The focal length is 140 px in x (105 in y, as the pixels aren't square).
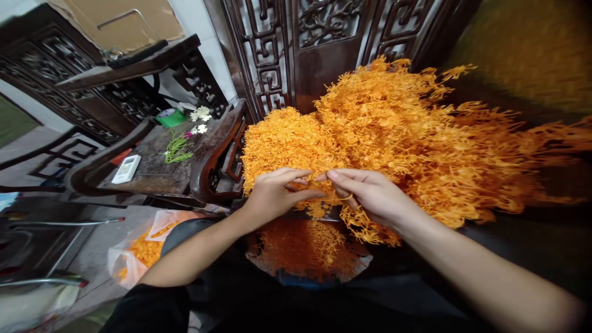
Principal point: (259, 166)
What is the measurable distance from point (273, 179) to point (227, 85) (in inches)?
25.09

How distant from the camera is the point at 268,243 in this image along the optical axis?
58.7 centimetres

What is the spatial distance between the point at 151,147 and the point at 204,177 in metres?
0.38

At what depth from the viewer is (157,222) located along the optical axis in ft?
1.94

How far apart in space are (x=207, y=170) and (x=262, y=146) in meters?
0.22

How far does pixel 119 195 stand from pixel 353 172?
0.94 metres

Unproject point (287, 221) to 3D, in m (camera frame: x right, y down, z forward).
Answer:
(0.101, 0.258, 0.515)

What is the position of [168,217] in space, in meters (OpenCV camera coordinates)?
(-0.377, 0.281, 0.606)

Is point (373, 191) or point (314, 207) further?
point (314, 207)

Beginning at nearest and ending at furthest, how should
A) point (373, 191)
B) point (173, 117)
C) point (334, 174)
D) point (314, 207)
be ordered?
point (373, 191)
point (334, 174)
point (314, 207)
point (173, 117)

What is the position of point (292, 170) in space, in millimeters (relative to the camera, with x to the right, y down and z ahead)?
(56, 8, 242)

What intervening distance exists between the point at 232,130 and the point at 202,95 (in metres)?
0.17

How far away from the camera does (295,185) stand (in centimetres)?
29.1

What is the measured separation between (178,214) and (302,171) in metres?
0.63

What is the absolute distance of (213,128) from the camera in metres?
0.52

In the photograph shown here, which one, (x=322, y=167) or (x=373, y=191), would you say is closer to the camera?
(x=373, y=191)

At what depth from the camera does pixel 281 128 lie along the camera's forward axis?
45.6 cm

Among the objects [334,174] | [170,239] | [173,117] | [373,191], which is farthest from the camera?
[173,117]

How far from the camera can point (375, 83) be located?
0.35 meters

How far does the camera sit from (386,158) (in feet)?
1.01

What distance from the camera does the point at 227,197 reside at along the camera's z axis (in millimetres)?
401

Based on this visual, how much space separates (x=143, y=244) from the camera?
1.803 feet

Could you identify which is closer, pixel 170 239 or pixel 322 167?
pixel 170 239
